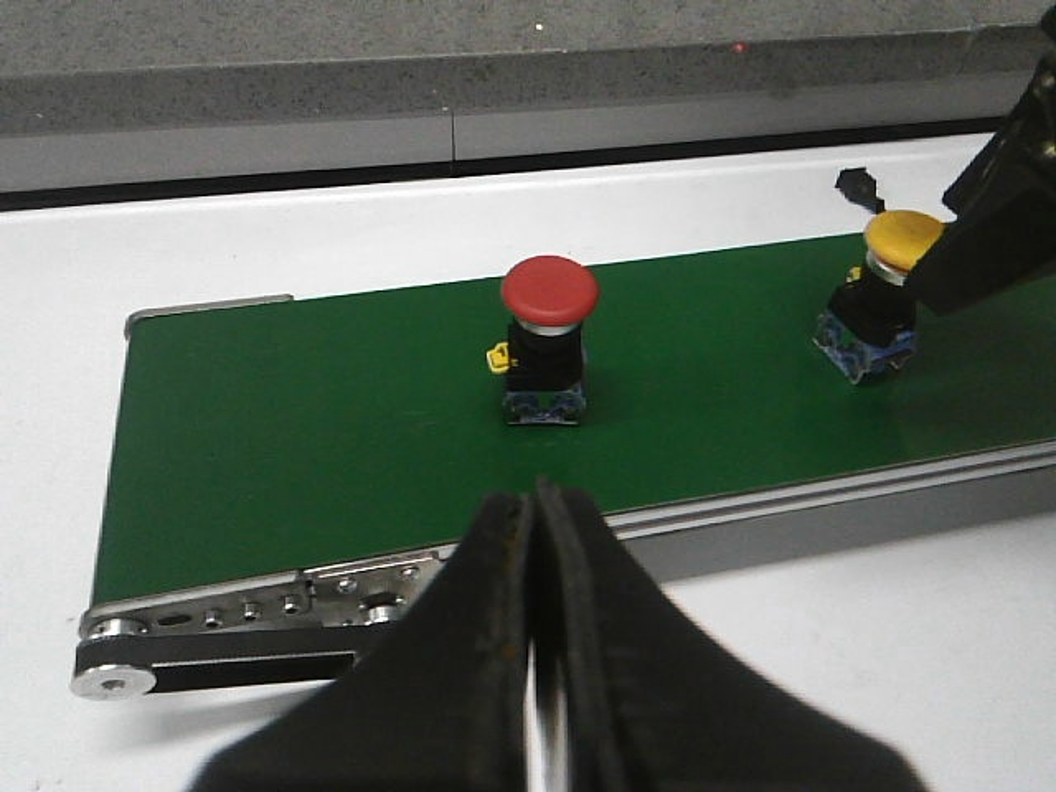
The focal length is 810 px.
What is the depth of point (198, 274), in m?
0.52
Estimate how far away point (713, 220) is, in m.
0.57
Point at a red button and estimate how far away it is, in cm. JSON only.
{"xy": [551, 292], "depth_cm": 31.0}
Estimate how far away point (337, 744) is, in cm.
5.8
